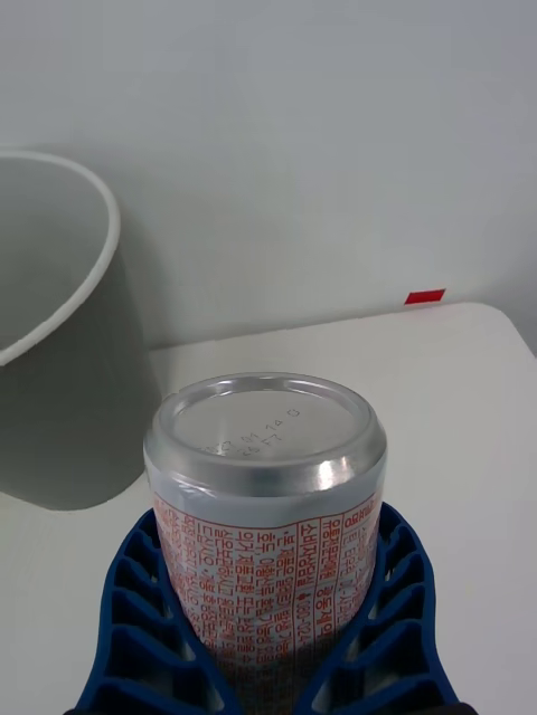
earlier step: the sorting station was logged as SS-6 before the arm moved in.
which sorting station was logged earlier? the sorting station logged earlier was SS-6.
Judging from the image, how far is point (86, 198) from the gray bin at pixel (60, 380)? ~126 millimeters
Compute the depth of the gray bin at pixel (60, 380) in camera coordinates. ~242 millimeters
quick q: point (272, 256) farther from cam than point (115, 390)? yep
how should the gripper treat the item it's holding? grip it gently but firmly, since thin metal can dent if squeezed too hard.
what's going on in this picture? a blue gripper is around an upside-down metal can with red printing, with a grayish container off to the left on a white surface.
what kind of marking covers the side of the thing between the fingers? rows of small red korean text
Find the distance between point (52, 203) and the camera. ~313 millimeters
